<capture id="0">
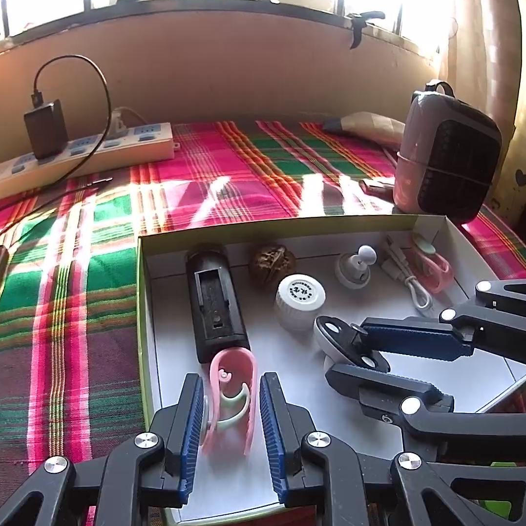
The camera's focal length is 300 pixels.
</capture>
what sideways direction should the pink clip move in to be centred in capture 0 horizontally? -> left
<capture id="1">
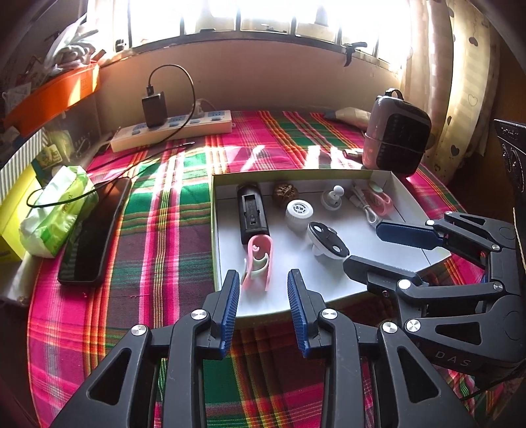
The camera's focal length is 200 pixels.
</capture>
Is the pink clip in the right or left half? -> right
